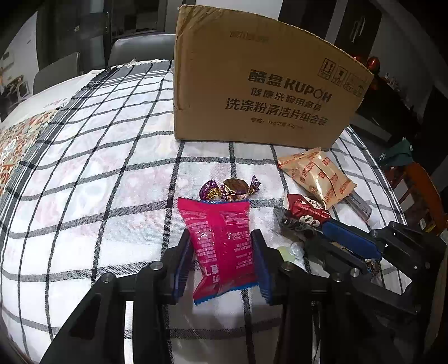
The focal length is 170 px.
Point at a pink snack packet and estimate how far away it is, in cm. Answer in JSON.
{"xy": [218, 228], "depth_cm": 10.4}
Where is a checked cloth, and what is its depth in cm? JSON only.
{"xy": [89, 201], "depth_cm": 13.0}
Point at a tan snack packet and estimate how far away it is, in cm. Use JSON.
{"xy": [310, 168], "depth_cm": 15.8}
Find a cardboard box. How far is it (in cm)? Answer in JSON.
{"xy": [252, 77], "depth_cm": 13.2}
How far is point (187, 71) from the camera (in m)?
0.12
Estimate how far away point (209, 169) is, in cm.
17.4
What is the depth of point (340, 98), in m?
0.15
